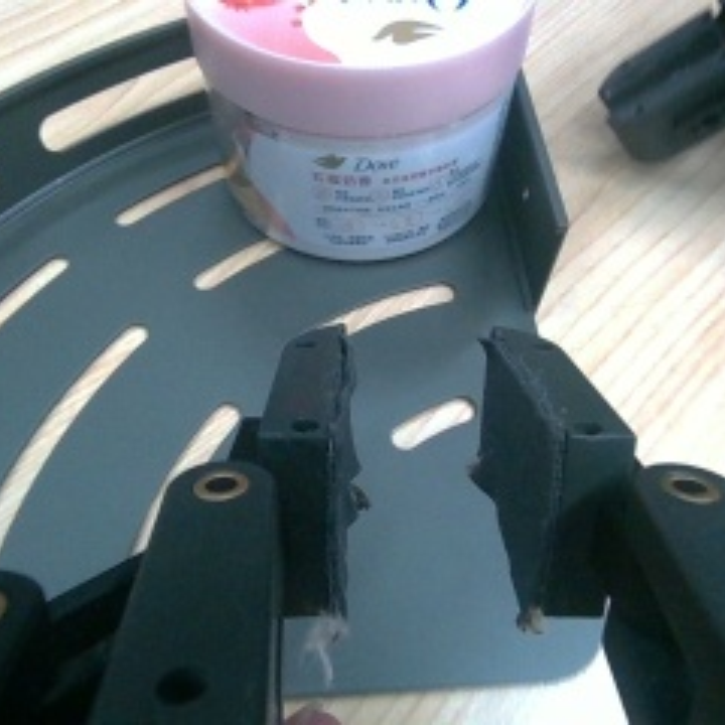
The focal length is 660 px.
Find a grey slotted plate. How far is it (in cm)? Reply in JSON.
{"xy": [433, 638], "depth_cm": 15.1}
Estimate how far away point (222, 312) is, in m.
0.199
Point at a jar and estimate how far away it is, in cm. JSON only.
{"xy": [357, 83], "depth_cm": 15.3}
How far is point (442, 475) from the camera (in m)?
0.172
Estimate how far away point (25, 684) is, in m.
0.055
